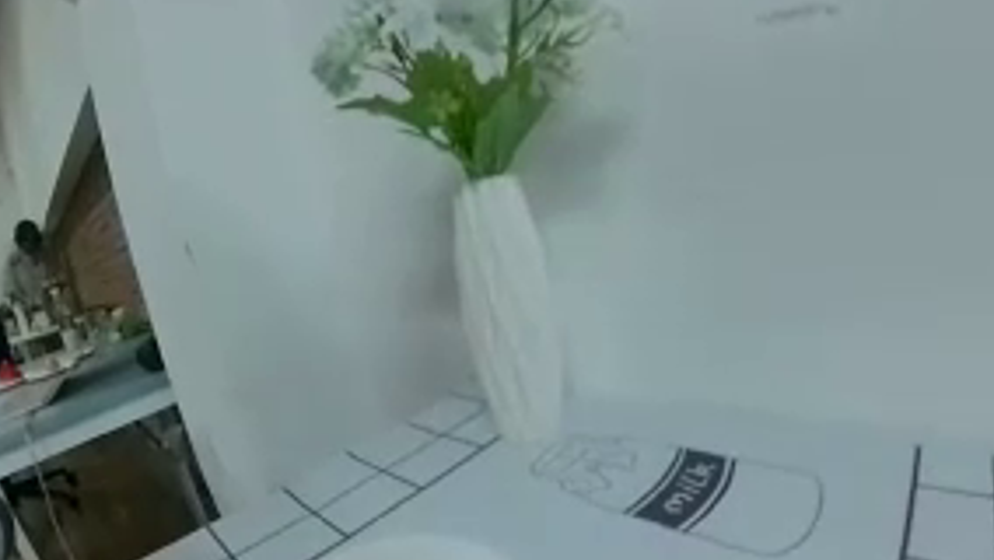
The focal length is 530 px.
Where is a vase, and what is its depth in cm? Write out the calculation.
Location: (498, 250)
Opposite edges: (486, 181), (529, 440)
Apparent size = √((529 - 486)² + (440 - 181)²) = 263 px
True size ≈ 20.4 cm
Depth = focal length × true size / apparent size = 530 × 20.4 / 263 = 41.1 cm
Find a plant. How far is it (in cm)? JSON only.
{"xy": [477, 57], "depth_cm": 33.2}
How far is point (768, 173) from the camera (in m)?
0.318
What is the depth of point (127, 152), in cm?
71.1
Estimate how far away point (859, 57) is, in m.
0.254
